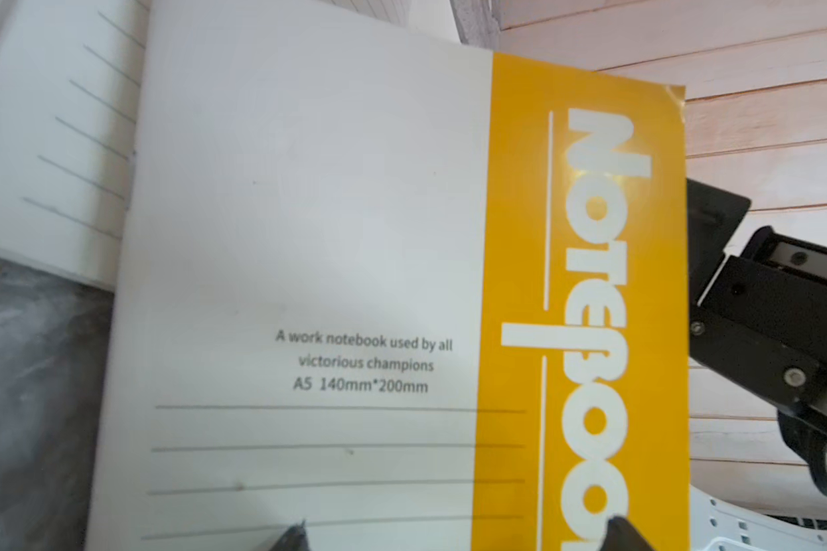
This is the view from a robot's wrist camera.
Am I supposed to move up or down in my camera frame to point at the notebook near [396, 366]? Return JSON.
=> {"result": "up"}
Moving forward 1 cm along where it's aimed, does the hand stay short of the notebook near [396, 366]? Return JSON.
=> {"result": true}
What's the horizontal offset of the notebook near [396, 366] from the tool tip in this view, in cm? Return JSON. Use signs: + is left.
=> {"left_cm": 1.4}
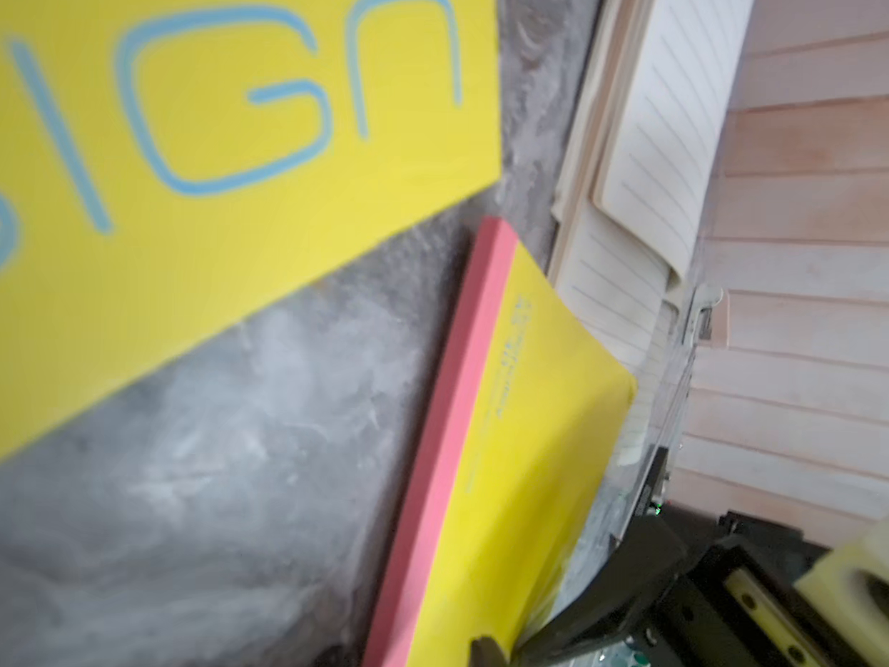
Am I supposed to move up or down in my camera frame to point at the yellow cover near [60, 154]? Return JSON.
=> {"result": "up"}
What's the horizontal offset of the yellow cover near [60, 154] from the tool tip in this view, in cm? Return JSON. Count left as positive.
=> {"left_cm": 2.7}
